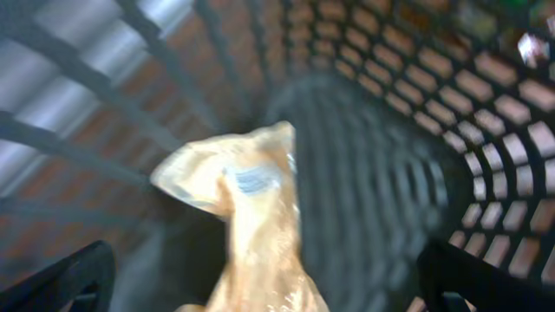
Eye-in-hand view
**Which of point column 358, row 106 and point column 101, row 159 is the camera farther from?
(1) point column 358, row 106 (2) point column 101, row 159**
(1) point column 358, row 106

**Give me the depth of point column 268, row 278.
(1) 35 cm (2) 24 cm**
(2) 24 cm

**Has point column 498, row 246 got more than 10 cm of space between it and the camera?
(1) Yes (2) No**
(1) Yes

**Estimate the distance between the camera and point column 224, row 199.
(1) 36 cm (2) 23 cm**
(2) 23 cm

**Please tell me the depth of point column 500, row 40 as seen from the camera.
(1) 40 cm (2) 175 cm (3) 83 cm (4) 19 cm**
(4) 19 cm

**Is distance camera to point column 376, row 183 smaller than 50 cm?
(1) No (2) Yes**
(2) Yes

